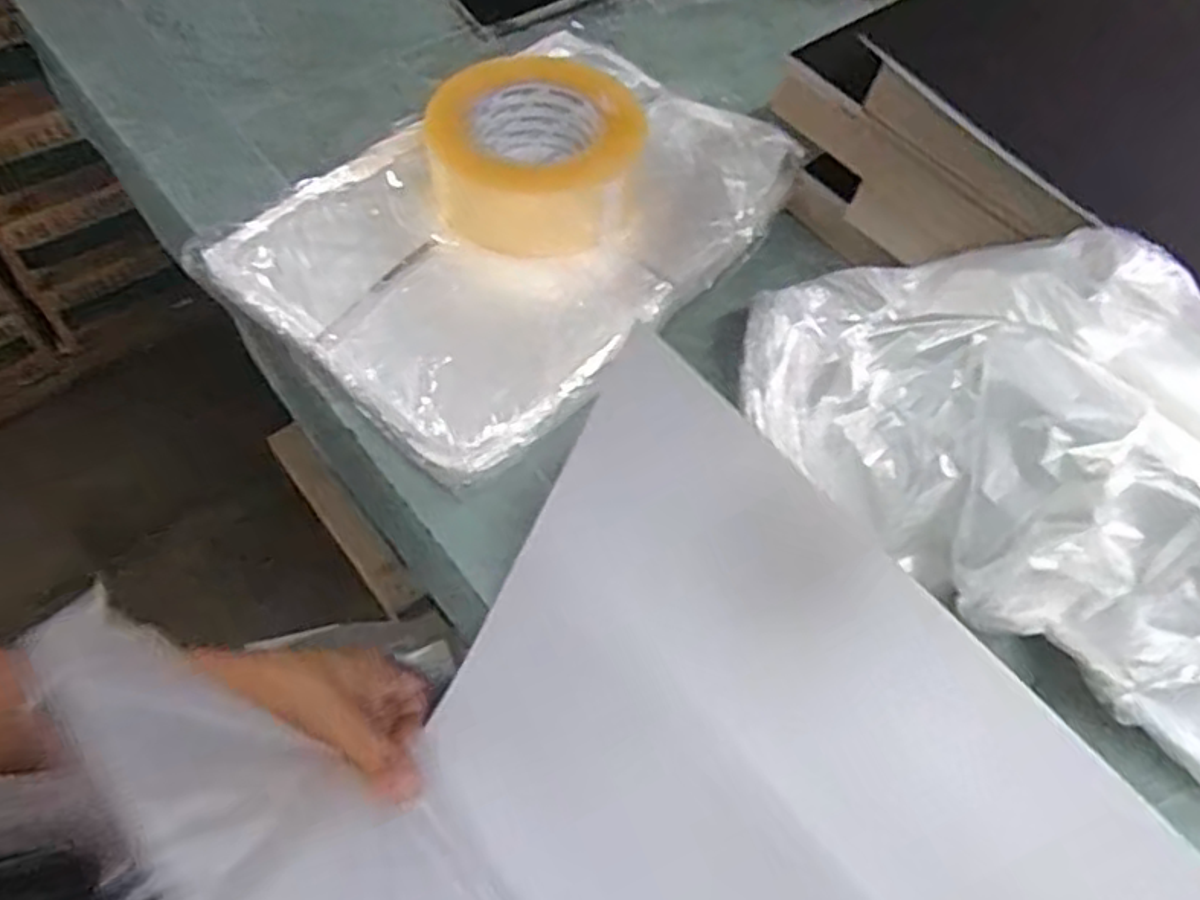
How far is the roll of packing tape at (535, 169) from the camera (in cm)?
54.5
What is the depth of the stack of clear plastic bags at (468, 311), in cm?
55.2
